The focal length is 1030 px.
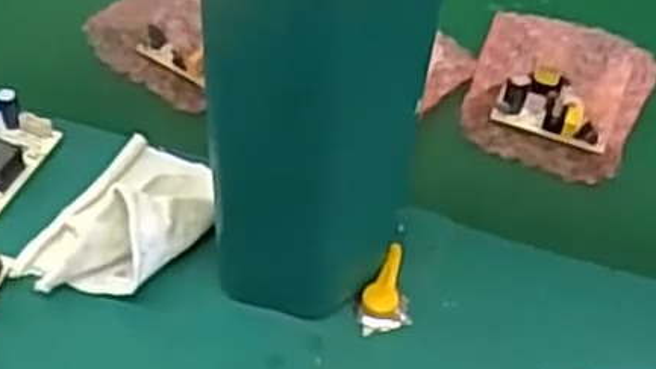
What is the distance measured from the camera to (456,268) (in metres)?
0.481

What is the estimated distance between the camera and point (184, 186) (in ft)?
1.620

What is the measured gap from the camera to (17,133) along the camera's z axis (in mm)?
516

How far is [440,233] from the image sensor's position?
0.489 m

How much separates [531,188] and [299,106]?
20.7cm

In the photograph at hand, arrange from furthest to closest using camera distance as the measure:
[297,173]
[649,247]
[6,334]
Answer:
[649,247] > [6,334] > [297,173]

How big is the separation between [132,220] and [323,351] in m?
0.102

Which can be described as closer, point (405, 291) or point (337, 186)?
point (337, 186)

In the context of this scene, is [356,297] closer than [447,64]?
Yes

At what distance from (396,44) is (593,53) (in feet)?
0.737

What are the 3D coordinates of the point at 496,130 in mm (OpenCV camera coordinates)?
(91, -29, 562)

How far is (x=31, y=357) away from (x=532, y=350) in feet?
0.721

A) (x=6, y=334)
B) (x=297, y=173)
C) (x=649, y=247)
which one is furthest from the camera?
(x=649, y=247)

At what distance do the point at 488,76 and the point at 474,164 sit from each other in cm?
4.8

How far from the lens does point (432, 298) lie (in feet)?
1.544

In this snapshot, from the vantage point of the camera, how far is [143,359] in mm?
447

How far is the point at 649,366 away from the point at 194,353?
199 millimetres

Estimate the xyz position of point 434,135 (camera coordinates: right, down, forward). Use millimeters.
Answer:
(57, -26, 554)

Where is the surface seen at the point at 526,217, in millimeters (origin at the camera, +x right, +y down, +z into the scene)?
(104, 17, 542)

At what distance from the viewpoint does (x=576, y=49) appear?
56.6 centimetres

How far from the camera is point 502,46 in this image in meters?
0.578

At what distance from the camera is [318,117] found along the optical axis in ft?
1.254

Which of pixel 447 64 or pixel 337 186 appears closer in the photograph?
pixel 337 186
